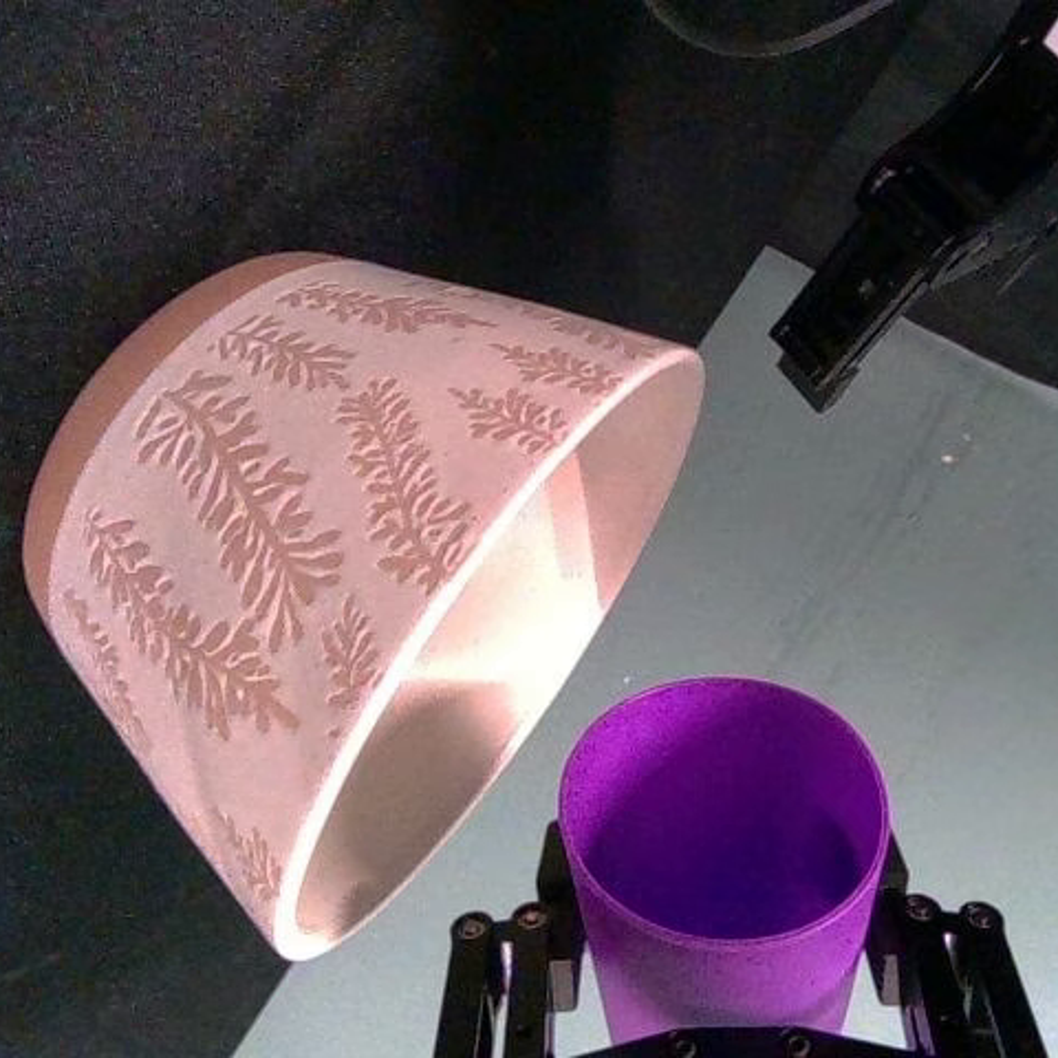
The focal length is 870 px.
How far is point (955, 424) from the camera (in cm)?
79.9
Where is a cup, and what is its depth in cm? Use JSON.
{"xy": [728, 849], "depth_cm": 16.7}
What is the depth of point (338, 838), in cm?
18.4
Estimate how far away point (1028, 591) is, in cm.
76.9
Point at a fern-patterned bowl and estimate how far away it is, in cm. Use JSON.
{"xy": [241, 486], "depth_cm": 12.6}
